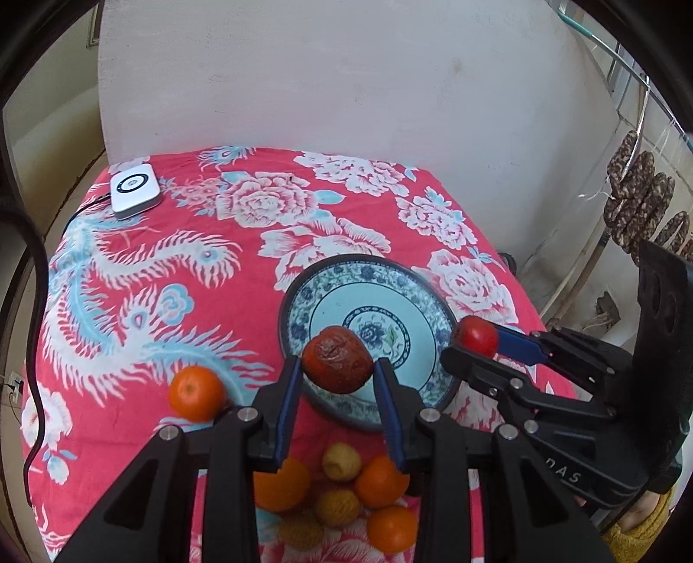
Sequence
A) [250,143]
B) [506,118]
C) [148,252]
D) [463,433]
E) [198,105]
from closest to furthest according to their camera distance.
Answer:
[463,433] → [148,252] → [198,105] → [250,143] → [506,118]

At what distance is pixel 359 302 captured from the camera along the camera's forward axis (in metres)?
0.216

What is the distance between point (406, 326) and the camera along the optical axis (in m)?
0.213

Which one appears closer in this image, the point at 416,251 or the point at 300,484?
the point at 300,484

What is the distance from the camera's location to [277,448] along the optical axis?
0.069 metres

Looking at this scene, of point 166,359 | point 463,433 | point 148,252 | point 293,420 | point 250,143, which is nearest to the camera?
point 463,433

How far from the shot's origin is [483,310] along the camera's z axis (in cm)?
25.4

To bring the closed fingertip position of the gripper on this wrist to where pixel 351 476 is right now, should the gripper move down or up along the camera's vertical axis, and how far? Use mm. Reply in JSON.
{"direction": "down", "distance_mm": 65}

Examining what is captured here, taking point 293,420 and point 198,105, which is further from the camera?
point 198,105

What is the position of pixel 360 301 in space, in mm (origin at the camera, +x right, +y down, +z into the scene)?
(21, 4, 216)

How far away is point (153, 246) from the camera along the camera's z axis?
19.9 cm

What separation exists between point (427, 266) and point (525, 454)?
23.9 cm

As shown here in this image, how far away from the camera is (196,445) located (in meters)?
0.066

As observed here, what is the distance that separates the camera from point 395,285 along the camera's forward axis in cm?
23.4

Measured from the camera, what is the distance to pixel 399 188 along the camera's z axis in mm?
367

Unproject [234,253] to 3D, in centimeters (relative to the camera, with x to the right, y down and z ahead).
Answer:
(-8.8, -3.8, 21.9)

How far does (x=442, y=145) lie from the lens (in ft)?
1.338

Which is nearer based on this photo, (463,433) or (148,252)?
(463,433)

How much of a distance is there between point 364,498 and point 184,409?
109 millimetres

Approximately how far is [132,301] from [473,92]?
562mm

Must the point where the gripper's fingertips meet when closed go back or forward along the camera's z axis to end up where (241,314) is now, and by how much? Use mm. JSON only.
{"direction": "forward", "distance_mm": 57}

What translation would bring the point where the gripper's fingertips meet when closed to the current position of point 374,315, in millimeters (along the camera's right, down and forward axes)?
(33, -20, 81)

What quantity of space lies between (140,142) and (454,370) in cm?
44.4

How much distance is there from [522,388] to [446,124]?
0.457 meters

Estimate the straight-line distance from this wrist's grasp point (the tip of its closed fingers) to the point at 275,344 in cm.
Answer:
6.4

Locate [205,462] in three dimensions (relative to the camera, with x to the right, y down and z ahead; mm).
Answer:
(-40, 51, 64)

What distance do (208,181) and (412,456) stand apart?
1.071ft
